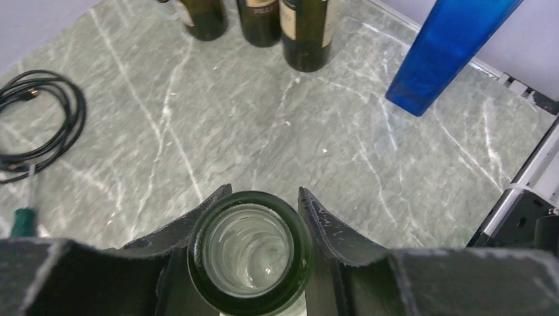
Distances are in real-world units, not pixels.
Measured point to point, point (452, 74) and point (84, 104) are 0.516 m apart.
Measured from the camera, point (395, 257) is 0.037 m away.
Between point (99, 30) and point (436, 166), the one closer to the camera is point (436, 166).
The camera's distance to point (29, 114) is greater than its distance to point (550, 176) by 0.071 m.
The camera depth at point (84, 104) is 0.443 m.
